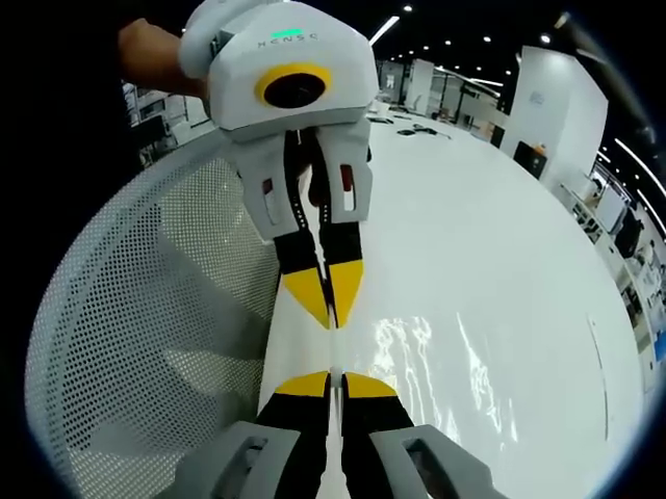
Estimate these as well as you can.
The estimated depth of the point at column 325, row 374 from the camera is 10.3 centimeters.
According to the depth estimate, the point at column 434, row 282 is 24.7 centimeters from the camera.
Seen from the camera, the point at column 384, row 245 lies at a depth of 28.2 centimeters.
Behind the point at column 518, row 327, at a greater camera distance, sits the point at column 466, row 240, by 10.1 centimeters.
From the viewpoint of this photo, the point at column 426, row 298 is 23.1 centimeters away.
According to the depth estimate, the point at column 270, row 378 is 16.4 centimeters from the camera.
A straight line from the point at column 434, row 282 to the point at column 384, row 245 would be 8.0 centimeters long.
